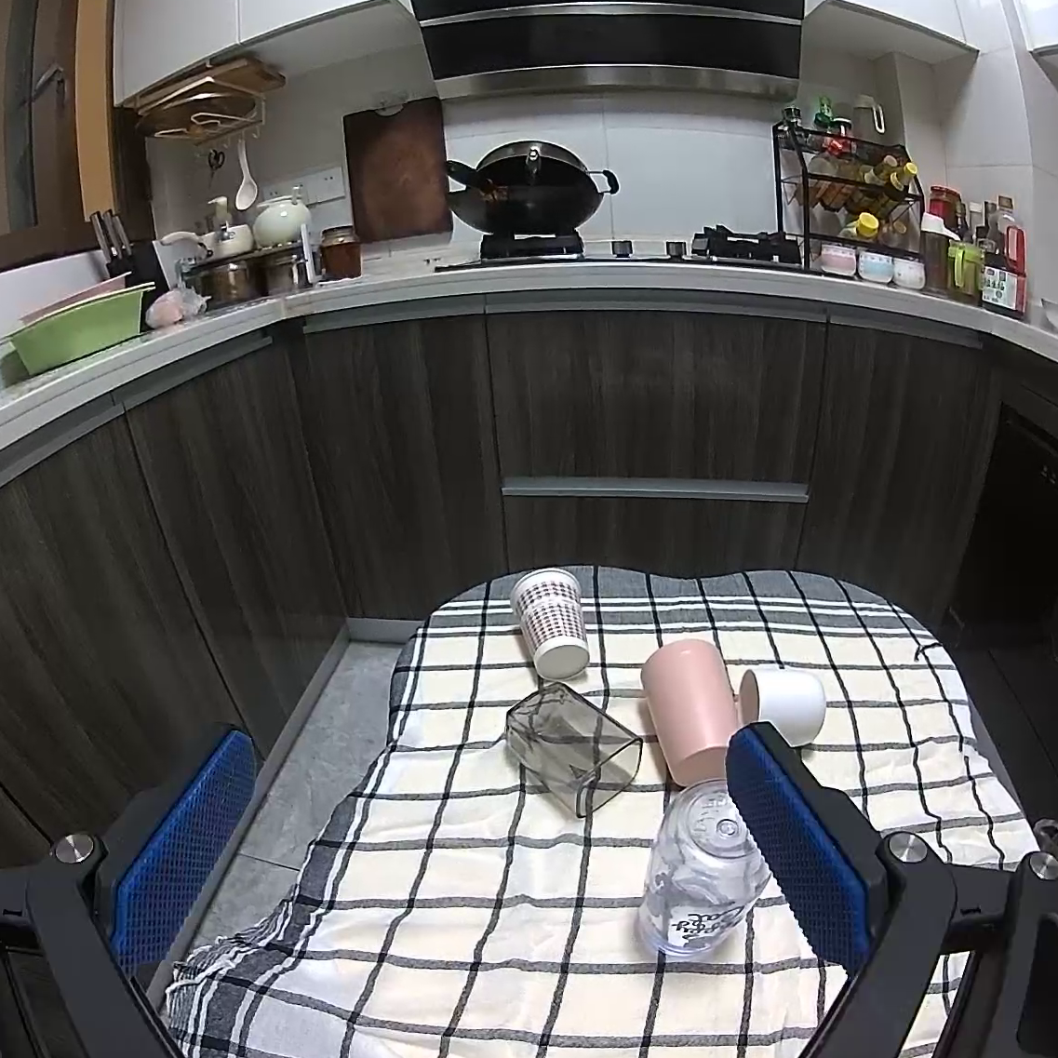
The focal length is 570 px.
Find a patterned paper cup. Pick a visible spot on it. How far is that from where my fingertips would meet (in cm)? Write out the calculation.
Where the fingertips would meet: at (488, 715), depth ≈ 13.1 cm
Patterned paper cup: at (550, 622), depth ≈ 52.2 cm
Forward = object depth - fingertip depth = 52.2 - 13.1 = 39.1 cm
Right of the fingertips ≈ 5.6 cm
Down from the fingertips ≈ 1.7 cm
Distance = sqrt(forward^2 + right^2 + down^2) = sqrt(39.1^2 + 5.6^2 + 1.7^2) = 39.5 cm
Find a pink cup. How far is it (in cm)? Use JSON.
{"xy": [687, 712], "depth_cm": 40.6}
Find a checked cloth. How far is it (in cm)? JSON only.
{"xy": [497, 938], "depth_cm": 31.8}
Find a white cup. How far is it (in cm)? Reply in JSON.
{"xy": [783, 704], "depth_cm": 39.7}
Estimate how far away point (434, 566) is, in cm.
119.5
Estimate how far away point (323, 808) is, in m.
0.963
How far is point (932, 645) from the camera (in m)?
0.489
